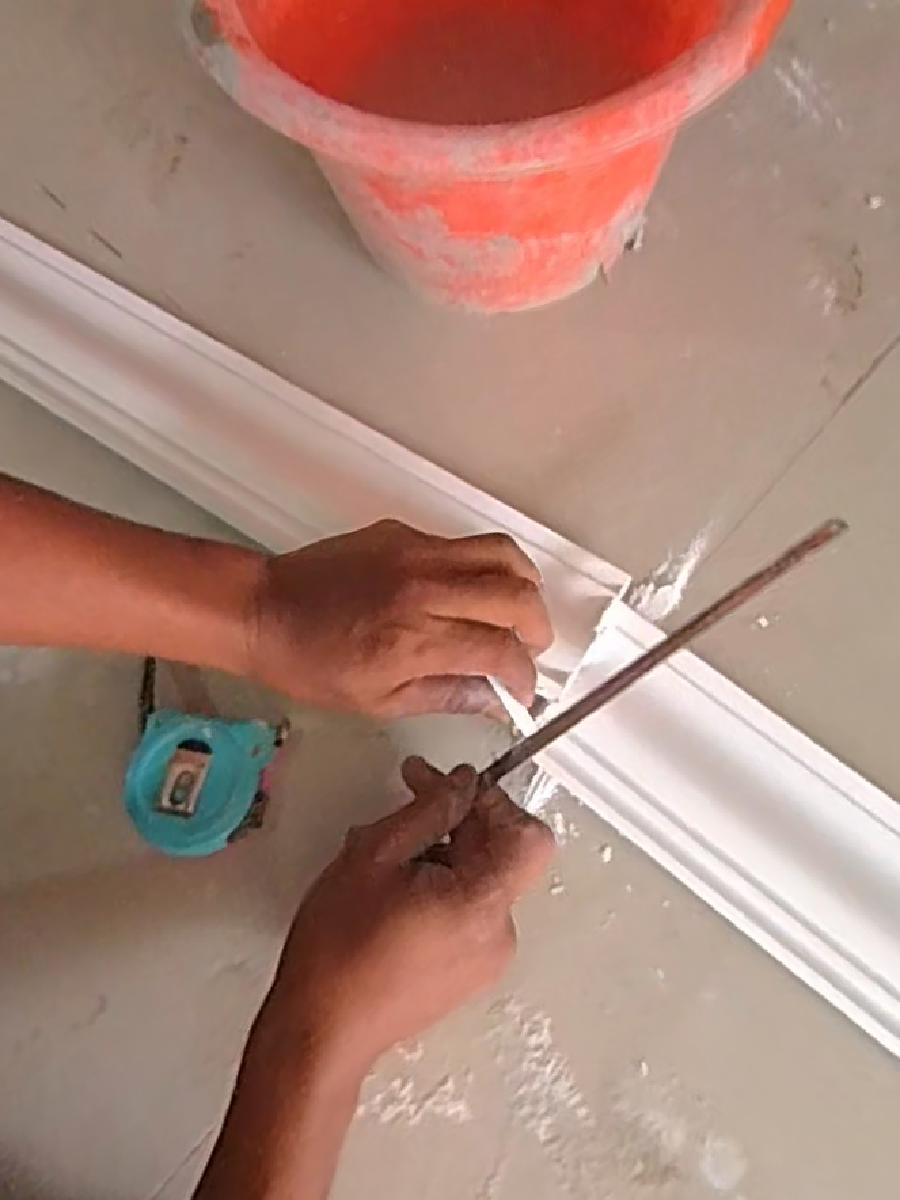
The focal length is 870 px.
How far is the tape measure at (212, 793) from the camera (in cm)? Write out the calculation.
Endpoints: (122, 783), (263, 783)
Real span ≈ 6.9 cm
Span in the image = 263 - 122 = 141 px
Depth = focal length × real span / span in the image = 870 × 6.9 / 141 = 42.6 cm
